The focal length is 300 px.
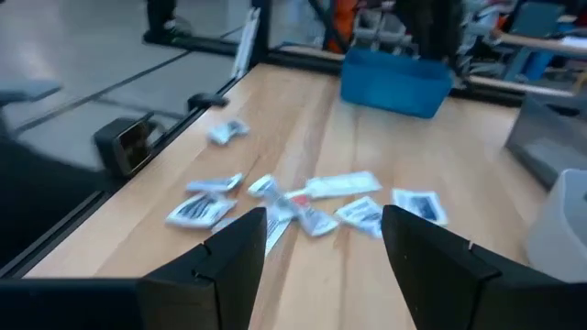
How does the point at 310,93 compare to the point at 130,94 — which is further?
the point at 130,94

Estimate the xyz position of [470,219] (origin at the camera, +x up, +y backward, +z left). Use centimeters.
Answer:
(-5.8, -31.6, -18.6)

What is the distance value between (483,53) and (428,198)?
3861 mm

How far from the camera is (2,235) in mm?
459

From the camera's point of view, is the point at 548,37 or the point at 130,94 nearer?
the point at 548,37

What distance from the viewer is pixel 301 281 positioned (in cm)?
23.6

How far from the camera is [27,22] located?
3.361 meters

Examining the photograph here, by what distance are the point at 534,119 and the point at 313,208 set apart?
1.124 feet

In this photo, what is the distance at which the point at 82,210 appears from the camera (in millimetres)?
272

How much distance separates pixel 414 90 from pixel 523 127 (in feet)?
0.536

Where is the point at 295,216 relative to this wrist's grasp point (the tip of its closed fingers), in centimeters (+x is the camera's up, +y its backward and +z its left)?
(-3.1, -18.1, 1.0)

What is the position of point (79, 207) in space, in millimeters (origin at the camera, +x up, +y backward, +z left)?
(-39, -273, 201)

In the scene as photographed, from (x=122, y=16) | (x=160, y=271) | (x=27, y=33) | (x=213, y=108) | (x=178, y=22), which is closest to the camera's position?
(x=160, y=271)

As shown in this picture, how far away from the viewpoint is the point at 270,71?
629 millimetres

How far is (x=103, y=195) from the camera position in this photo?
0.950ft

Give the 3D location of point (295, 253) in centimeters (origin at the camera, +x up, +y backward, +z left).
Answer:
(-7.6, -25.7, 0.0)

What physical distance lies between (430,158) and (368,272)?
0.748ft

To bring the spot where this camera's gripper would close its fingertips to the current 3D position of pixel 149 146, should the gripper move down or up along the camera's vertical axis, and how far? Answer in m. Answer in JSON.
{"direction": "up", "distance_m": 0.040}

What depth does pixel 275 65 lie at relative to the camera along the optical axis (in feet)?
2.159

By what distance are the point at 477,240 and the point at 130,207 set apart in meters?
0.338

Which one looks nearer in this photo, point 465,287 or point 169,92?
point 465,287

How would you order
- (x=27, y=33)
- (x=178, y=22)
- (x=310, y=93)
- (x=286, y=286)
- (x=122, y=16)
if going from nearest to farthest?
1. (x=286, y=286)
2. (x=310, y=93)
3. (x=178, y=22)
4. (x=27, y=33)
5. (x=122, y=16)

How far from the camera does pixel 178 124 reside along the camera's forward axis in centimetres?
41.4

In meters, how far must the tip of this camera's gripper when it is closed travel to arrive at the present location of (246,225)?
0.034

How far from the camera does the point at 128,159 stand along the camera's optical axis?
30.0 centimetres

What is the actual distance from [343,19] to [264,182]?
7.984 ft

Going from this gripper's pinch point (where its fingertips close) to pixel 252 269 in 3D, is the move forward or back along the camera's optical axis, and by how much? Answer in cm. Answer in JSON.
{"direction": "back", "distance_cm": 2.4}
